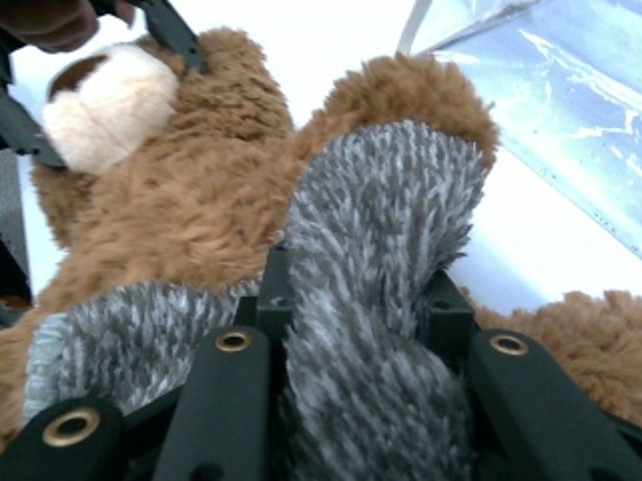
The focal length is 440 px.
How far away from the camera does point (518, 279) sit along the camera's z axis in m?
0.225

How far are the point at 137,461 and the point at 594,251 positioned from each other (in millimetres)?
238

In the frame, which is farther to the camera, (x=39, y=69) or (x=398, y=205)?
(x=39, y=69)

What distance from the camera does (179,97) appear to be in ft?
0.615

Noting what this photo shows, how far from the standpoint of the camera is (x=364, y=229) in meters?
0.086

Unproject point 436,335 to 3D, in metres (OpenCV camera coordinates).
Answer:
(0.021, 0.017, 0.080)

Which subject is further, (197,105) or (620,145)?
(620,145)

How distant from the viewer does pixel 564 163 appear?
0.267m

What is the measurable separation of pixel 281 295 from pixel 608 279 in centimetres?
20.1

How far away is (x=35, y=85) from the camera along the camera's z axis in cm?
39.9

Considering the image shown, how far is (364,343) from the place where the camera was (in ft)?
0.232

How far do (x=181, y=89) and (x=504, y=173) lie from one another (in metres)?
0.192

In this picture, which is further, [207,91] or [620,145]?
[620,145]

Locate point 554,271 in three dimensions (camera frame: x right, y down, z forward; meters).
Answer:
(0.118, 0.016, 0.225)

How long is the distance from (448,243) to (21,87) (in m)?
0.465

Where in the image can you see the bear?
(199,201)

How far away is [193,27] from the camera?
1.406 ft

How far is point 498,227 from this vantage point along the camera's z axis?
24.5cm
